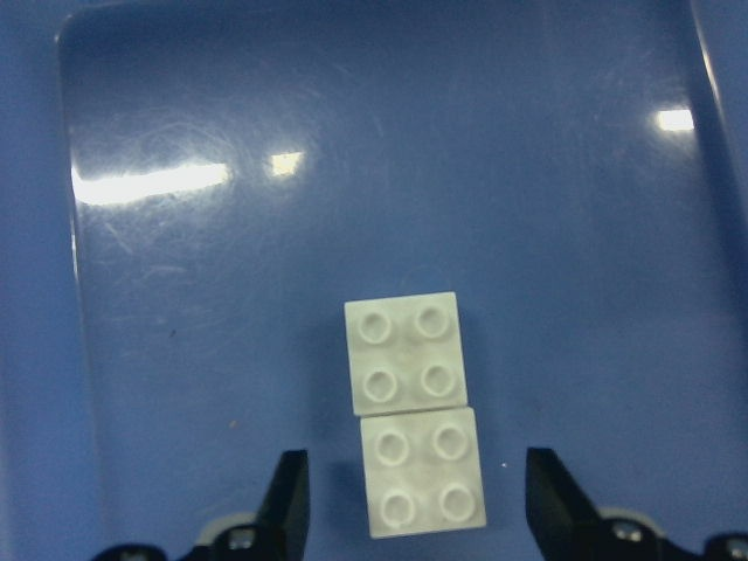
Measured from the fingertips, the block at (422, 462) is 1.2 centimeters away.
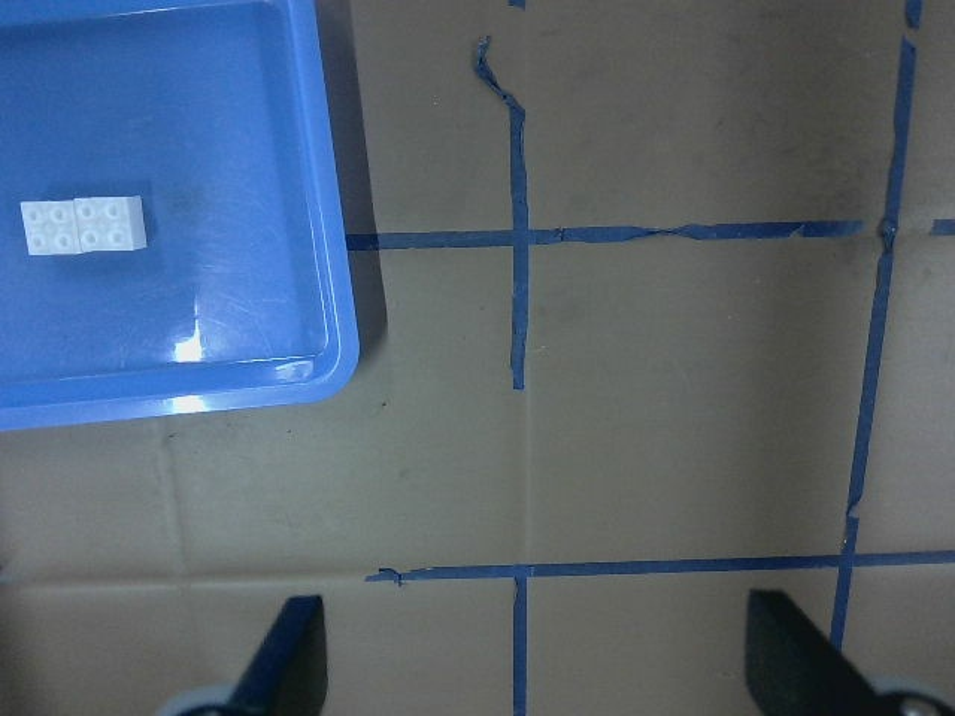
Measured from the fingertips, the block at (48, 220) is 39.9 centimeters away.
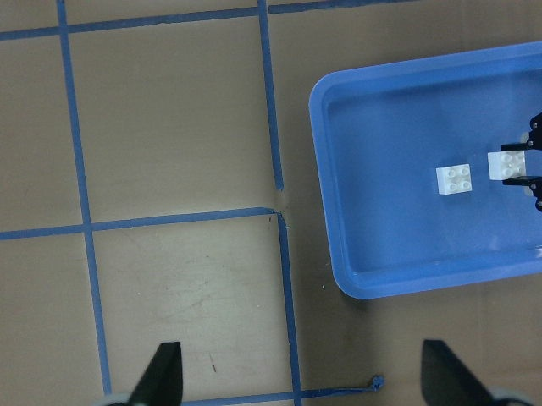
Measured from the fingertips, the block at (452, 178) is 37.2 centimeters away.
